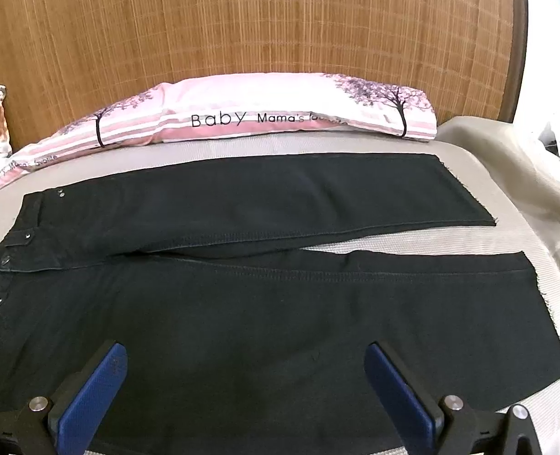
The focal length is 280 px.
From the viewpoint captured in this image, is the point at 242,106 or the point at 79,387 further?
the point at 242,106

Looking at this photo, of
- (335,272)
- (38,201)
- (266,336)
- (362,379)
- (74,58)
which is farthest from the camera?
(74,58)

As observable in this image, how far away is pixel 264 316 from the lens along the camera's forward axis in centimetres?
23.3

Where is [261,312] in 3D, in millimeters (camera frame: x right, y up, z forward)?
(-15, -73, 236)

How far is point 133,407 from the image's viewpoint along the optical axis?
0.538 feet

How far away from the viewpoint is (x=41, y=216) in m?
0.316

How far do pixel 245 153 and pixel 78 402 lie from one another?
421mm

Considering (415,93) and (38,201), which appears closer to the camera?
(38,201)

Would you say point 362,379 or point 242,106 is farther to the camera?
point 242,106

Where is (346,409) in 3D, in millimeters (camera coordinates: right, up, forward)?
(53, -131, 174)

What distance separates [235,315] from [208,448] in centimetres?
11.5

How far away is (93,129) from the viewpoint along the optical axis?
0.433 m

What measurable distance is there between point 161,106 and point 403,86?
0.486m

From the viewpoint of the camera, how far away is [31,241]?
276 mm

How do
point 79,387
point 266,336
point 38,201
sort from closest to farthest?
point 79,387 → point 266,336 → point 38,201

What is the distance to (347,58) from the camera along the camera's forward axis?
21.54 inches

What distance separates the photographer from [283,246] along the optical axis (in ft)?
0.954

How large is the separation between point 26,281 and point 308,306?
32.8 cm

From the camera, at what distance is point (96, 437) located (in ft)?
0.450

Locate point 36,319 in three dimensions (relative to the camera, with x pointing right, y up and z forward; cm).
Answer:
(-25.3, -8.9, 20.4)

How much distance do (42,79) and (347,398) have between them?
34.48 inches

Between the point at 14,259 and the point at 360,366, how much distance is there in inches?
16.82

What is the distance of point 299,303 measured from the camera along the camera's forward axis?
24.3 centimetres
